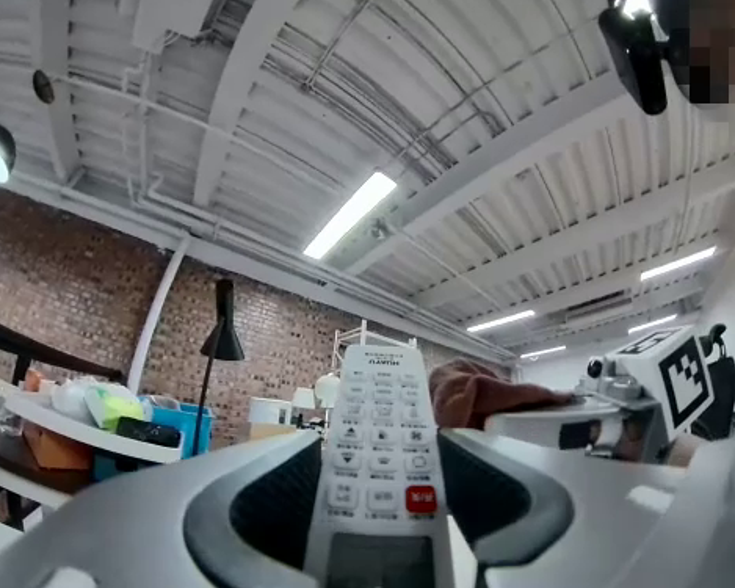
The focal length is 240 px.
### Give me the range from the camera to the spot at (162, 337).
Depth: 189.8 centimetres.

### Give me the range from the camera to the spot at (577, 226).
Depth: 226.3 centimetres.

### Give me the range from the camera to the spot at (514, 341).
Depth: 485.1 centimetres.

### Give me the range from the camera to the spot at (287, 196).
Depth: 241.7 centimetres.

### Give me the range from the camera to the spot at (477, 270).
Depth: 329.7 centimetres.

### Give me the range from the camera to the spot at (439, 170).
Depth: 205.7 centimetres.

